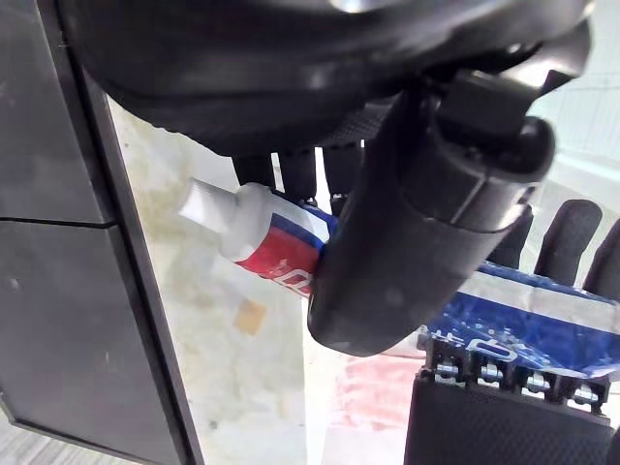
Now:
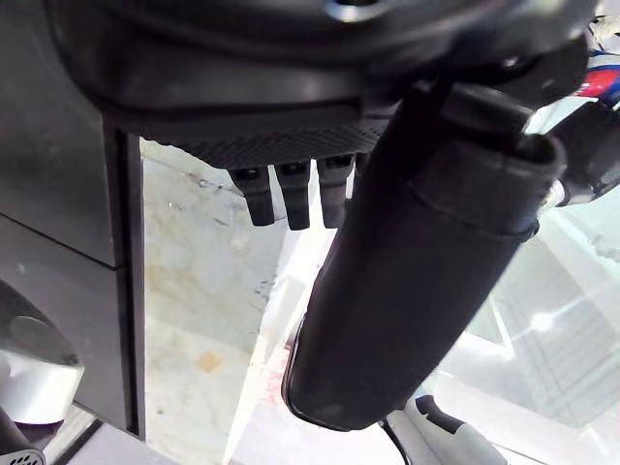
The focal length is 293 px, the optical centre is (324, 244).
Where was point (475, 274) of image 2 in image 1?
on the gripper
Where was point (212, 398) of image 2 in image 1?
[268, 373]
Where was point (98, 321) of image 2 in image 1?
[112, 320]
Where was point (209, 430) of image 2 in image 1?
[278, 427]
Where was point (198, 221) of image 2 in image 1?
hidden
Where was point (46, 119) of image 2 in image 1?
out of view
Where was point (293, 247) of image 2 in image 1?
hidden
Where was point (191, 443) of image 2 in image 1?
[262, 458]
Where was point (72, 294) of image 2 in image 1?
[76, 295]
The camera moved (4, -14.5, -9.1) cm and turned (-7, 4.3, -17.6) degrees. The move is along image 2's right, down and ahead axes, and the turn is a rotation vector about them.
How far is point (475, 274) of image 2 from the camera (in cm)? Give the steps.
Match in image 1: it moves with the camera, so can't triangulate
Depth by eye ≈ 5.2 cm
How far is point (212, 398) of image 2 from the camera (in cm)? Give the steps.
Match in image 1: (268, 373)
Lens distortion: small
Without the rotation = (268, 373) rotated by (7, -4.3, 17.6) degrees = (217, 310)
Parallax in y = 310 - 398 = -88 px
Pixels from centre = 310 - 244 = 66 px
Depth = (focal length · move down - pixels from centre · move ahead) / parallax = (293 · (-14.5) - 66 · (-9.1)) / (-88) = (-4248.5 - (-600.6)) / (-88) = -3647.9 / (-88) = 41.5 cm
